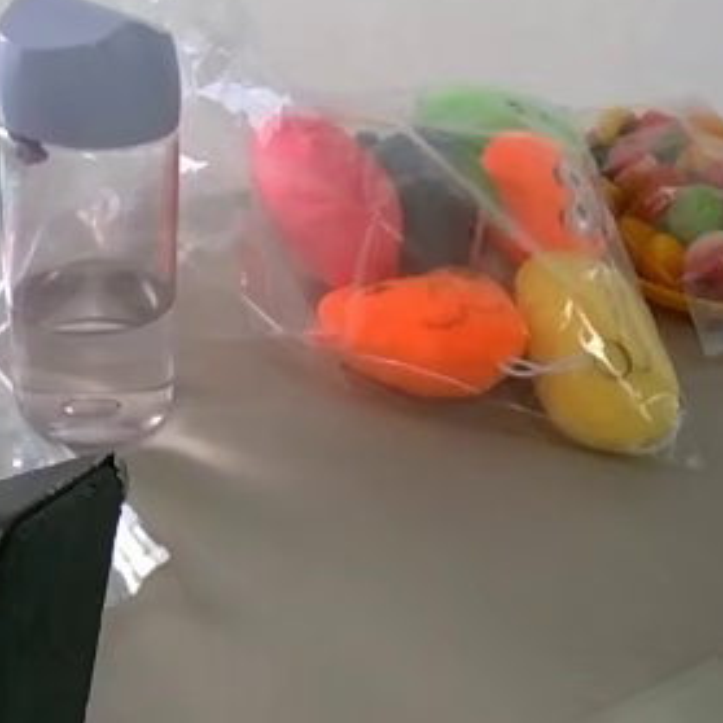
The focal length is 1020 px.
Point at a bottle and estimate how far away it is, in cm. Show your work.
Location: (84, 73)
Opposite edges: (1, 216), (177, 216)
Size in the image = 177 - 1 = 176 px
True size ~ 5.1 cm
Distance = focal length * true size / size in the image = 1020 * 5.1 / 176 = 29.6 cm
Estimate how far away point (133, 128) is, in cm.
29.0
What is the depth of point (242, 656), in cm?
30.3
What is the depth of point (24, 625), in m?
0.076
